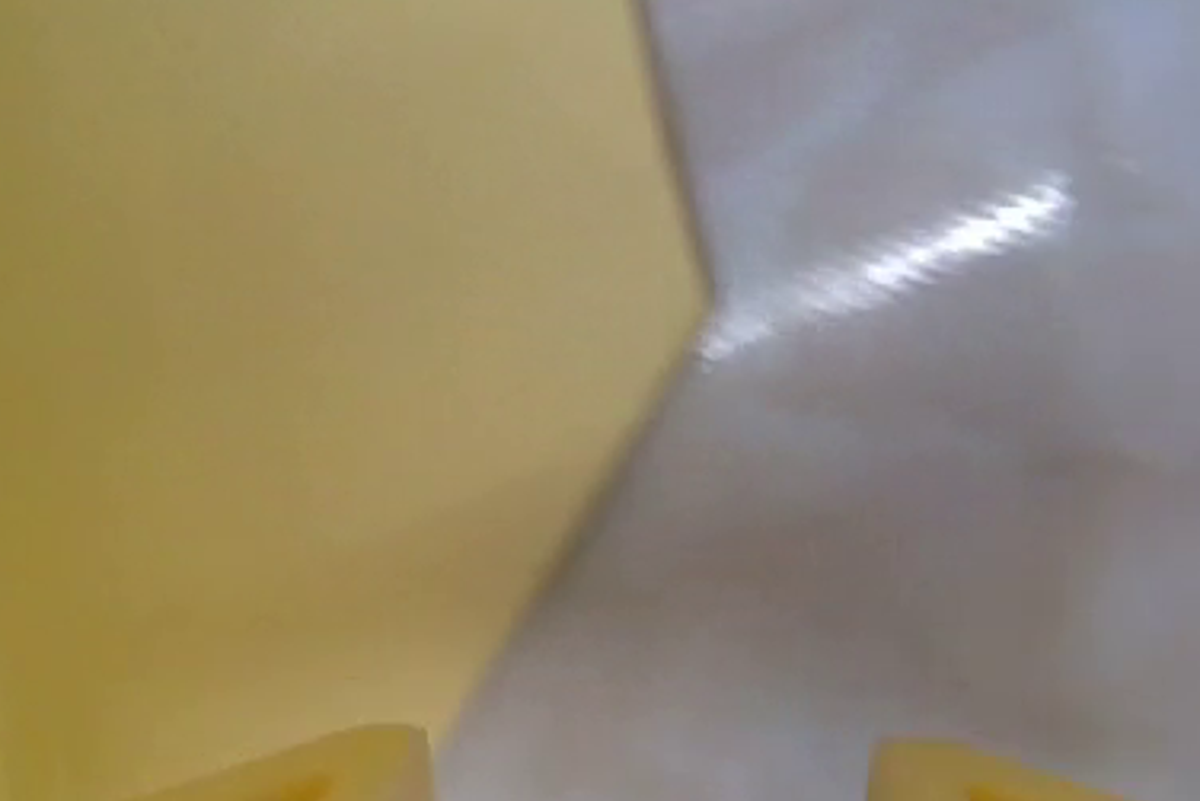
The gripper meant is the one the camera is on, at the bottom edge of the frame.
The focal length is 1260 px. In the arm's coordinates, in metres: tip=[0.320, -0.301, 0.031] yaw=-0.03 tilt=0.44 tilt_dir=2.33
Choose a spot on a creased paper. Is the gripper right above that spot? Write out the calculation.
Creased paper: pixel (126, 196)
Spot straight below the gripper: (719, 691)
Error right in the image ≈ -0.057 m
Error up in the image ≈ 0.042 m
Image right, in the arm's axes = (cos(yaw), sin(yaw)) = (cos(-0.03), sin(-0.03)) = (1.000, -0.030)
Image up, in the arm's axes = (-sin(yaw), cos(yaw)) = (0.030, 1.000)
Move = error right × image right + error up × image up = -0.057 × (1.000, -0.030) + 0.042 × (0.030, 1.000) = (-0.056, 0.044) m
New position = tip + move = (0.320, -0.301) + (-0.056, 0.044) = (0.264, -0.257) m
Distance to move = √((-0.056)² + 0.044²) = 0.071 m
Lined up (within 0.02 m)? 0.071 ≥ 0.02, so no
